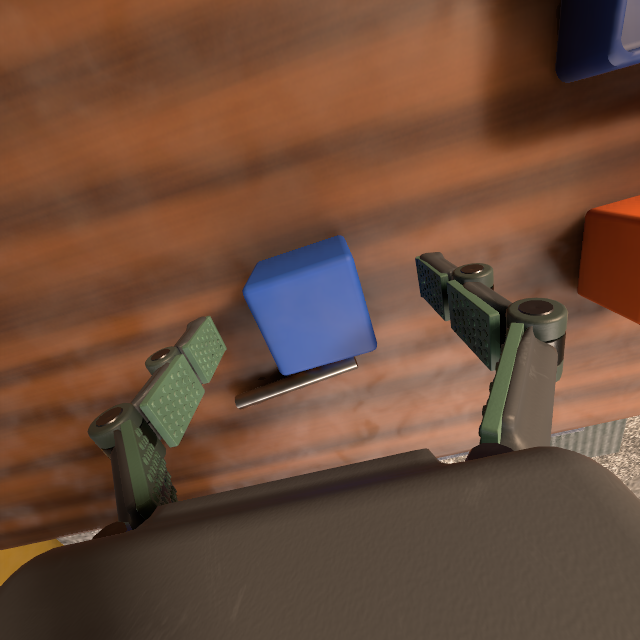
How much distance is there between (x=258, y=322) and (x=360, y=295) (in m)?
0.056

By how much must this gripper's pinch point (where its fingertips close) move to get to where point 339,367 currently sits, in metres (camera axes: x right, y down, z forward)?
(0.017, 0.040, 0.055)

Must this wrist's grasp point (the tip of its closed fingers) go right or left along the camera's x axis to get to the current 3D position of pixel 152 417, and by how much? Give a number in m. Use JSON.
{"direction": "left", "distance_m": 0.061}

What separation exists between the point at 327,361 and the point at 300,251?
6.7 centimetres

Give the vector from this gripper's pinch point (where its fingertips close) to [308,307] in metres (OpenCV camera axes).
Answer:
(-0.003, -0.002, -0.011)

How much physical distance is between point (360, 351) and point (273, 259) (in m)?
0.077

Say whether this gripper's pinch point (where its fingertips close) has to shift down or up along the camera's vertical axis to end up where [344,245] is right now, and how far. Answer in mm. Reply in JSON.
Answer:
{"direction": "up", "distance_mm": 36}

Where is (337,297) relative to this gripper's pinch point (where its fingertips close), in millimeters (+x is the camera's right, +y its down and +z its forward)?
(12, -7, -13)

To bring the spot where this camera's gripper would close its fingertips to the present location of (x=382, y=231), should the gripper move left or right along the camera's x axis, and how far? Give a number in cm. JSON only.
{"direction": "right", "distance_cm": 4.2}

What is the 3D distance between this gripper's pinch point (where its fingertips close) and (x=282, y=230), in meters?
0.058

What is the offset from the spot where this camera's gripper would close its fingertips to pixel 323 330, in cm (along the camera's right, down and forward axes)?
(0.5, 1.1, -0.4)

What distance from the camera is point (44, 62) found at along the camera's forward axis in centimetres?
15.0

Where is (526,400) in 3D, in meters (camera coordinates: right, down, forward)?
(0.050, 0.020, 0.074)

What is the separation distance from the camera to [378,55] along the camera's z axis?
15.2cm

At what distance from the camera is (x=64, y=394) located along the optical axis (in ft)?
0.801

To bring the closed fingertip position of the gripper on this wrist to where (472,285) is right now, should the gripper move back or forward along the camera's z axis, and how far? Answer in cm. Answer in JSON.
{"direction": "back", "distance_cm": 5.0}

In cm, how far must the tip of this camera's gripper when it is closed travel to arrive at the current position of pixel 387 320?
7.2

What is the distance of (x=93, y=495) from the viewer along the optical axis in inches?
11.93

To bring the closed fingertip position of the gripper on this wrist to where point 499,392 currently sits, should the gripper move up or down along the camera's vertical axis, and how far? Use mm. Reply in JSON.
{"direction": "down", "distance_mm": 22}

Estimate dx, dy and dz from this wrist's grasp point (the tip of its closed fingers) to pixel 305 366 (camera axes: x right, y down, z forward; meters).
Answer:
(-0.006, 0.032, 0.006)
